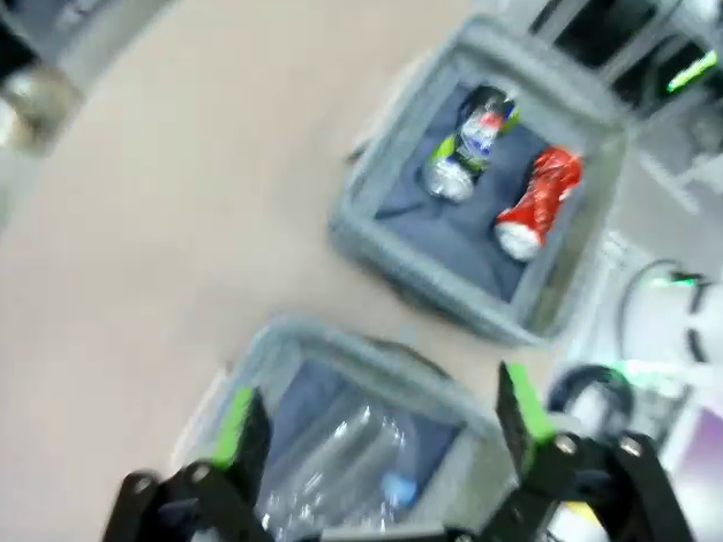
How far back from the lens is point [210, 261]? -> 14.6 inches
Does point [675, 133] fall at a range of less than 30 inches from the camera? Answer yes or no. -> no
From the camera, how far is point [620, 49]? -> 45.7 inches
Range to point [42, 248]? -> 13.6 inches
